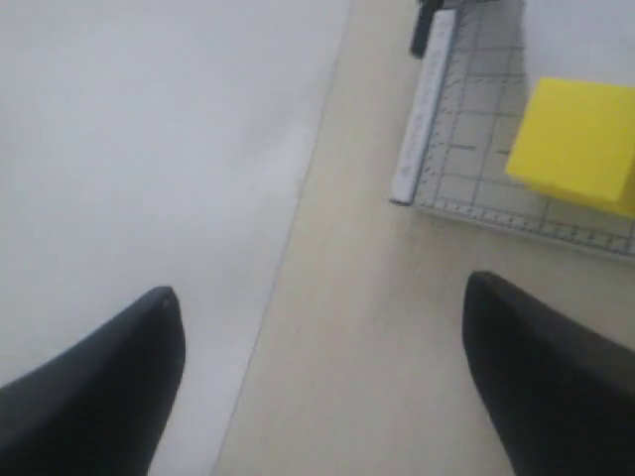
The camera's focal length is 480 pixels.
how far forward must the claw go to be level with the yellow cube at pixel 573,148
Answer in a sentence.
In the pointing direction, the distance still to close between the jaws and the yellow cube at pixel 573,148 is 0.152 m.
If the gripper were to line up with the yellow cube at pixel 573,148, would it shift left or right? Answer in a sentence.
To bring the tool in line with the yellow cube at pixel 573,148, nudge it right.
